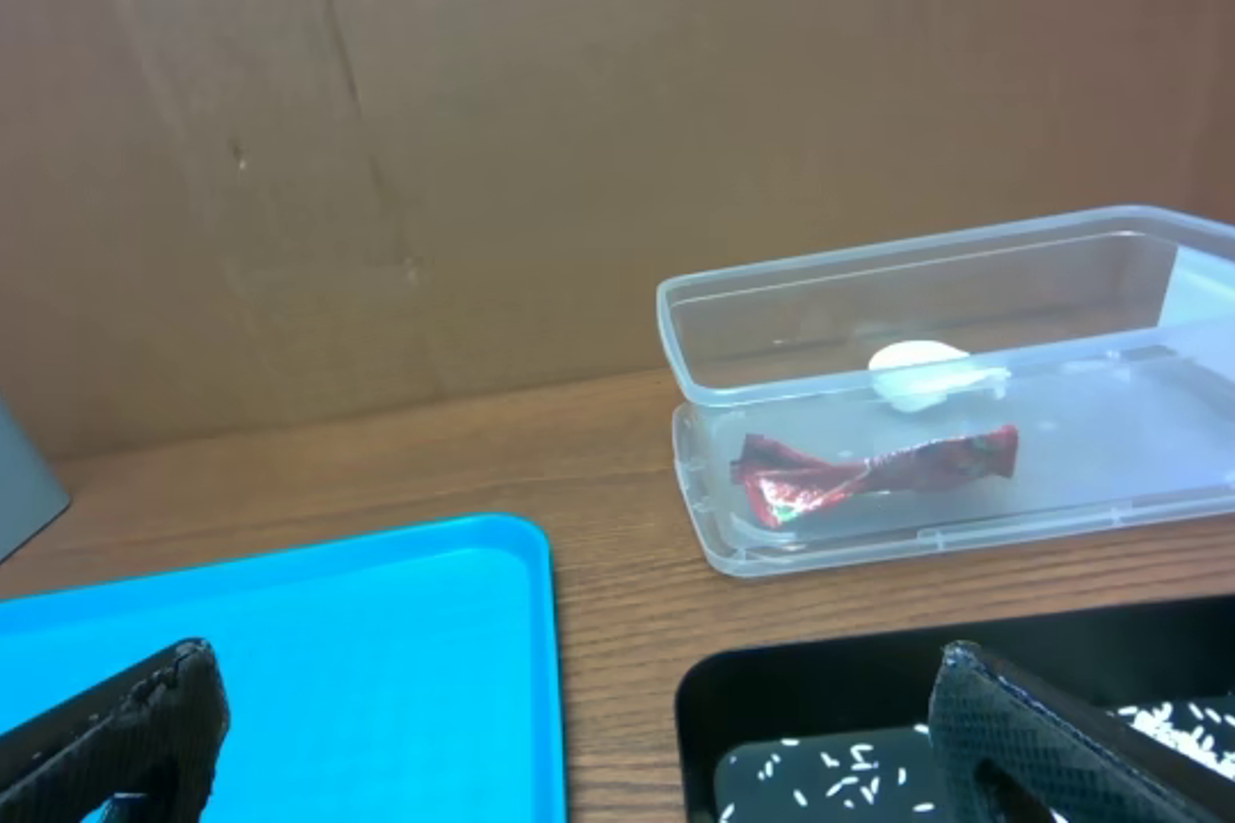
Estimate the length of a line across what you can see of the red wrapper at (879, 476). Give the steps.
Real size ≈ 13.2 cm
Opposite edges: (735, 482), (1012, 472)
Size in the image = √((1012 - 735)² + (482 - 472)²) = 277 px
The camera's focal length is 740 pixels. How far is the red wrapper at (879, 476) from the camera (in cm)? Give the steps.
Distance from the camera = focal length · real size / size in the image = 740 · 13.2 / 277 = 35.3 cm
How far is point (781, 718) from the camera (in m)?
0.285
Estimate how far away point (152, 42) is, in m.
0.526
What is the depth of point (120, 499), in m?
0.595
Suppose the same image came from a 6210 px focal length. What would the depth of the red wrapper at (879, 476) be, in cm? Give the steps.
Distance from the camera = focal length · real size / size in the image = 6210 · 13.2 / 277 = 295.9 cm
